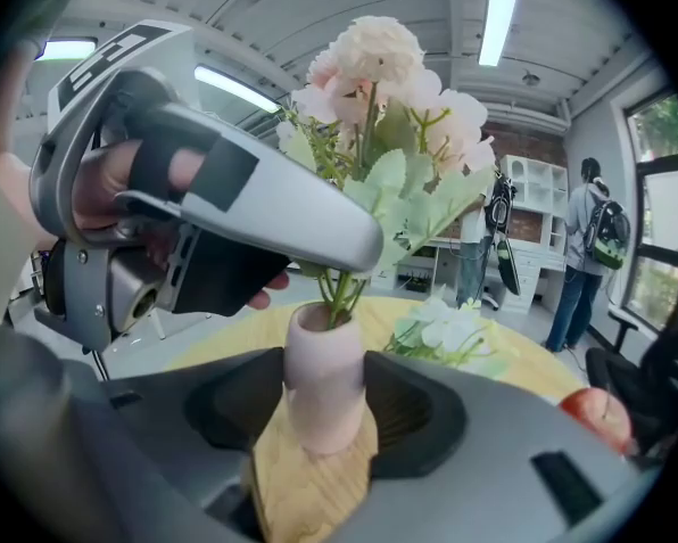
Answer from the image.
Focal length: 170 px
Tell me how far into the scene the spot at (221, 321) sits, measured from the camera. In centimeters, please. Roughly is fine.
143 cm

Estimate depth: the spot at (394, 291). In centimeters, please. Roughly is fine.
224 cm

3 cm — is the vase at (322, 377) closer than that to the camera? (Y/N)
N

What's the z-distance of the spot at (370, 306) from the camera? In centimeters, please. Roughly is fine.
38 cm

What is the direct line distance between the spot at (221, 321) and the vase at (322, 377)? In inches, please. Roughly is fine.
72 in

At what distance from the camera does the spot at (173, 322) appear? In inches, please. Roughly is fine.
50 in

